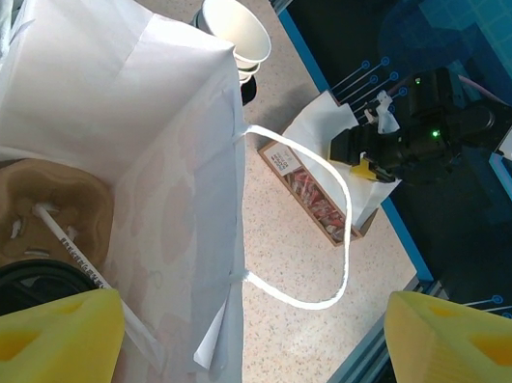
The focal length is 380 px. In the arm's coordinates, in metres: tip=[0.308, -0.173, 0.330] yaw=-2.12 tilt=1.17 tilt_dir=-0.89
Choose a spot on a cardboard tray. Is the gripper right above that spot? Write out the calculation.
Cardboard tray: at (37, 197)
Spot straight below the gripper: (14, 379)
Error right in the image ≈ -0.032 m, ignoring height (the point only appears right of the landing spot because of the viewpoint)
Error up in the image ≈ 0.153 m
Image right, in the arm's axes = (cos(yaw), sin(yaw)) = (cos(-2.12), sin(-2.12)) = (-0.522, -0.853)
Image up, in the arm's axes = (-sin(yaw), cos(yaw)) = (0.853, -0.522)
Move = error right × image right + error up × image up = -0.032 × (-0.522, -0.853) + 0.153 × (0.853, -0.522) = (0.147, -0.053) m
Goal = tip + move = (0.308, -0.173) + (0.147, -0.053) = (0.455, -0.226) m
Length of the move = √(0.147² + (-0.053)²) = 0.156 m
Lined up (within 0.02 m)? 0.156 ≥ 0.02, so no
